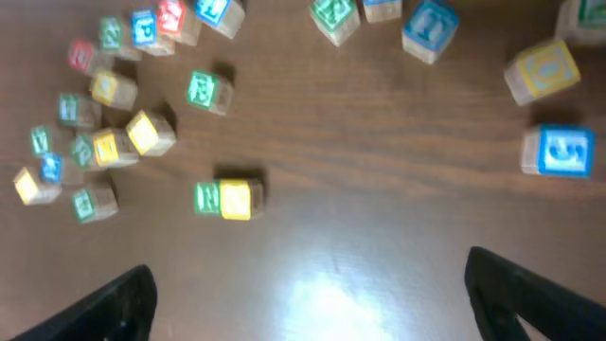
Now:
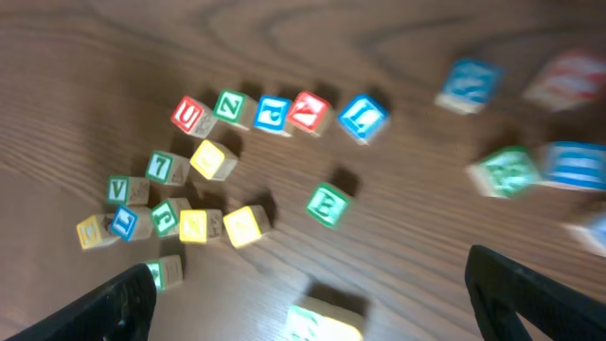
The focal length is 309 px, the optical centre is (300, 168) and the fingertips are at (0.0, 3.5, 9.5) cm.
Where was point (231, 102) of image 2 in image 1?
[113, 33]
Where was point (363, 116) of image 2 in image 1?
[215, 5]
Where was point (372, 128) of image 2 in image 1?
[225, 12]
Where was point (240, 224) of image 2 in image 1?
[140, 132]
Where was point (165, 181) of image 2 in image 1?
[76, 121]
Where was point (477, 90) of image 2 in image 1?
out of view
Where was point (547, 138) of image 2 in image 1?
out of view
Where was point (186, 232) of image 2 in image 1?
[101, 156]
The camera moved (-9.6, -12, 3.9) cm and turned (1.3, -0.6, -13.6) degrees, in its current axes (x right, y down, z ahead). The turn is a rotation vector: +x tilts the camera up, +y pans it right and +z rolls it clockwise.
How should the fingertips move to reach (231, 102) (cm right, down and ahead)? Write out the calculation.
Match in image 1: (113, 33)
Lens distortion: small
Corrected for the turn = (113, 33) rotated by (-1.3, 0.6, 13.6) degrees = (155, 3)
Disparity in y = 3 - 102 = -99 px
Pixels from centre = 3 - 168 = -165 px
Depth = (focal length * move down - pixels from centre * move ahead) / disparity = (309 * (-12) - (-165) * 3.9) / (-99) = (-3708 - (-643.5)) / (-99) = -3064.5 / (-99) = 31.0 cm
Right of the camera = (x - centre x) * depth / focal length = (231 - 300) * 31.0 / 309 = -6.9 cm
Down from the camera = (y - centre y) * depth / focal length = (102 - 168) * 31.0 / 309 = -6.6 cm
From the fingertips = (right, down, depth) - fingertips = (-6.9, -6.6, 31.0) - (0.0, 3.5, 9.5) = (-6.9, -10.1, 21.5) cm
Would closing now pinch that exact spot? no
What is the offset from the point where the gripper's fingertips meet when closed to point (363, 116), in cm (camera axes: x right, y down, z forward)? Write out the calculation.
Match in image 1: (215, 5)
Lens distortion: small
Corrected for the turn = (215, 5) rotated by (-1.3, 0.6, 13.6) degrees = (259, -1)
Disparity in y = -1 - 116 = -117 px
Pixels from centre = -1 - 168 = -169 px
Depth = (focal length * move down - pixels from centre * move ahead) / disparity = (309 * (-12) - (-169) * 3.9) / (-117) = (-3708 - (-659.1)) / (-117) = -3048.9 / (-117) = 26.1 cm
Right of the camera = (x - centre x) * depth / focal length = (363 - 300) * 26.1 / 309 = 5.3 cm
Down from the camera = (y - centre y) * depth / focal length = (116 - 168) * 26.1 / 309 = -4.4 cm
From the fingertips = (right, down, depth) - fingertips = (5.3, -4.4, 26.1) - (0.0, 3.5, 9.5) = (5.3, -7.9, 16.6) cm
Would closing now pinch that exact spot? no
